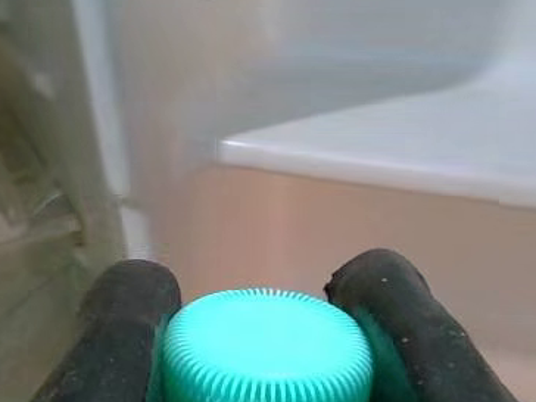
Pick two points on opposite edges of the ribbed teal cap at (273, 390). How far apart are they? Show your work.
True size: about 2.5 cm
Opposite edges: (165, 390), (370, 390)
Size in the image = 370 - 165 = 205 px
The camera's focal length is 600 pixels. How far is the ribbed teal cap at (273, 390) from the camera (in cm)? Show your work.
Depth = focal length * true size / size in the image = 600 * 2.5 / 205 = 7.3 cm
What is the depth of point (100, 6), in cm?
21.6
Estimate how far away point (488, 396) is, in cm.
6.3
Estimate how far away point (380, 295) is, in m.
0.083
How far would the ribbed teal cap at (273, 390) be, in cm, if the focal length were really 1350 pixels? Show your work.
Depth = focal length * true size / size in the image = 1350 * 2.5 / 205 = 16.5 cm
